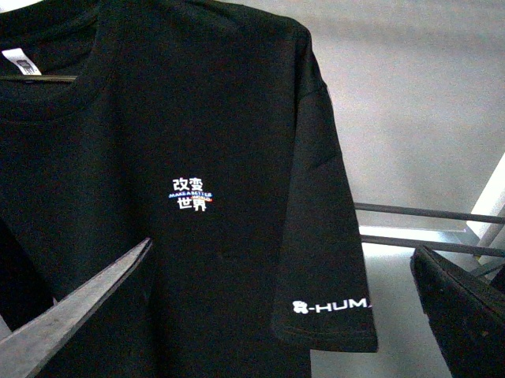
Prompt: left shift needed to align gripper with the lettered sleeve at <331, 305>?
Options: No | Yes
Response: No

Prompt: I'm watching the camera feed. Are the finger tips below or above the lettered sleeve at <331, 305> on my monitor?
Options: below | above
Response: above

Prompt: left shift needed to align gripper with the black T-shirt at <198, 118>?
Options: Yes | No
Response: Yes

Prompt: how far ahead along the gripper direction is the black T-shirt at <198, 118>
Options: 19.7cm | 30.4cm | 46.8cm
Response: 19.7cm

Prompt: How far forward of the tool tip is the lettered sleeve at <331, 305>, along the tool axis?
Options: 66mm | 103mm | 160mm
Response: 103mm

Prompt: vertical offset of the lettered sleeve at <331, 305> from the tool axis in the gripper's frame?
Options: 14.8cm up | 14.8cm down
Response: 14.8cm down

